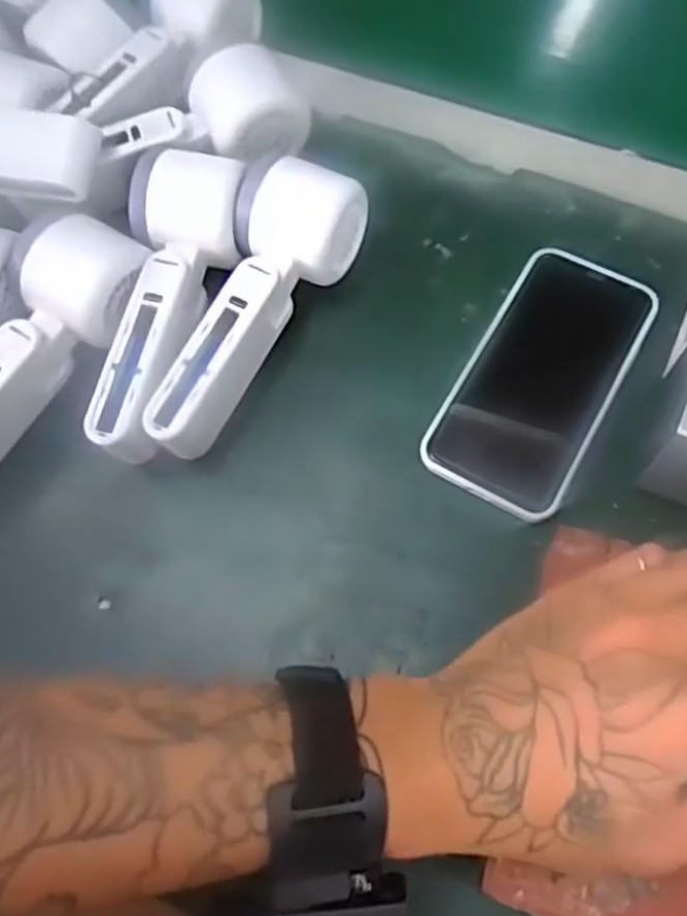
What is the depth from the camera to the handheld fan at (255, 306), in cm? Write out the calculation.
Opposite edges: (317, 164), (194, 460)
Real size across the line of sight ≈ 16.4 cm
Size in pixels = √((317 - 194)² + (460 - 164)²) = 321 px
Focal length ≈ 730 px
Distance from the camera = focal length · real size / size in pixels = 730 · 16.4 / 321 = 37.3 cm
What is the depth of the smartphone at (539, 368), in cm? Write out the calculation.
Opposite edges: (597, 264), (480, 498)
Real size across the line of sight ≈ 13.6 cm
Size in pixels = √((597 - 480)² + (498 - 264)²) = 262 px
Distance from the camera = focal length · real size / size in pixels = 730 · 13.6 / 262 = 37.9 cm
